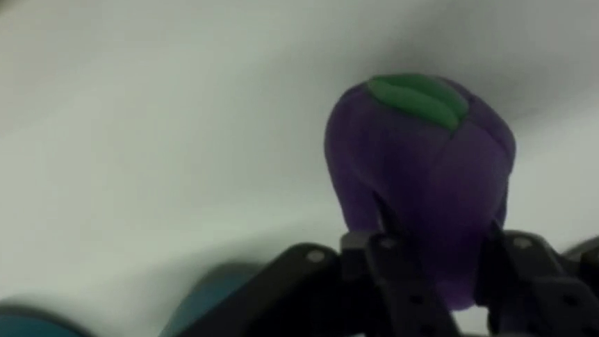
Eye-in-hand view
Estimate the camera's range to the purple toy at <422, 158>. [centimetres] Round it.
About 14 cm from the camera.
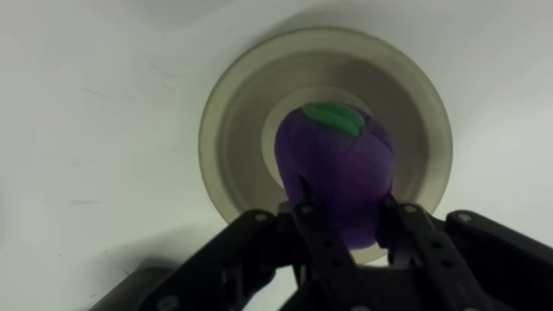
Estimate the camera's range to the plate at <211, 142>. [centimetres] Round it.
About 22 cm from the camera.
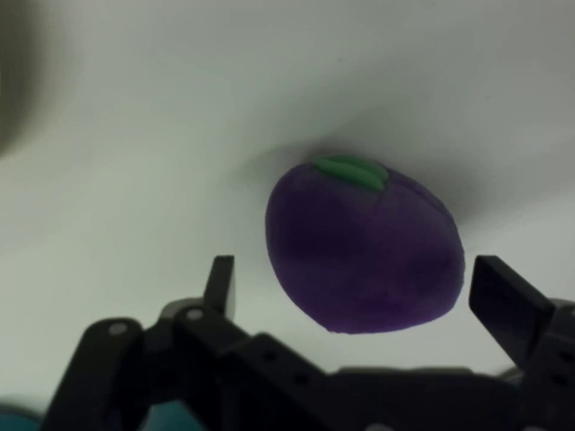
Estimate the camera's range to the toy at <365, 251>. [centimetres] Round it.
About 16 cm from the camera.
